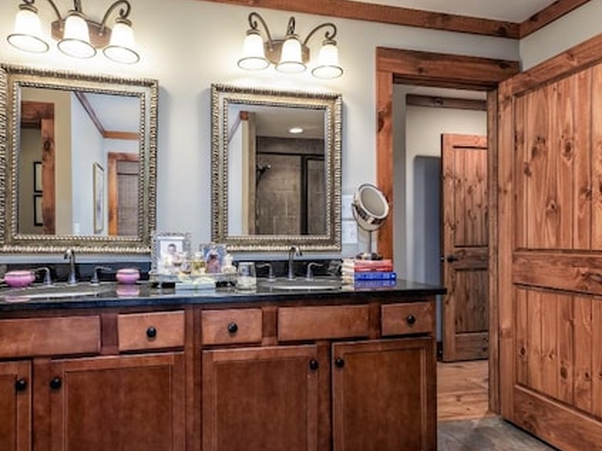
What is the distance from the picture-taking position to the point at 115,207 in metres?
2.13

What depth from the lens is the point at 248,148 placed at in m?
2.36

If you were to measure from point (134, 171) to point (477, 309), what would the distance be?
3265mm

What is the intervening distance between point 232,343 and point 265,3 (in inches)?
71.3

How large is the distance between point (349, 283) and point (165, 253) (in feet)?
2.96

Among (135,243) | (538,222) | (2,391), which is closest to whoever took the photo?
(2,391)

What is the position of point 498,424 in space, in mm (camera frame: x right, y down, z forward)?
(1170, 1199, 2783)

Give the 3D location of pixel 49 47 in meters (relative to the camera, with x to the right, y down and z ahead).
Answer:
(-1.21, -0.85, 2.00)

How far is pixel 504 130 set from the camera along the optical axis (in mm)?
2828

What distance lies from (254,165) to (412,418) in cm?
143

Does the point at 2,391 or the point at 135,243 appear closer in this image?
the point at 2,391

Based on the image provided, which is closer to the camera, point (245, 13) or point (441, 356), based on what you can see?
point (245, 13)

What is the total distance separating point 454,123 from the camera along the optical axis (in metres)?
4.26

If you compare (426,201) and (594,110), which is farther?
(426,201)

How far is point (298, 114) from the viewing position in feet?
8.12

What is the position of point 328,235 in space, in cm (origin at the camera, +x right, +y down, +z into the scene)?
(14, 6, 250)

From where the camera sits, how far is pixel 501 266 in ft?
9.34

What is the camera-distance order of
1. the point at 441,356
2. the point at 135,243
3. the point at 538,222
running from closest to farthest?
1. the point at 135,243
2. the point at 538,222
3. the point at 441,356

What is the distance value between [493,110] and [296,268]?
5.48 feet

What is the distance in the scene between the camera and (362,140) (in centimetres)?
260

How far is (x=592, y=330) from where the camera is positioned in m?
2.29

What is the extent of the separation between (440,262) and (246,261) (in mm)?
2303

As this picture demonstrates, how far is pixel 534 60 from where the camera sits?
2.92 m
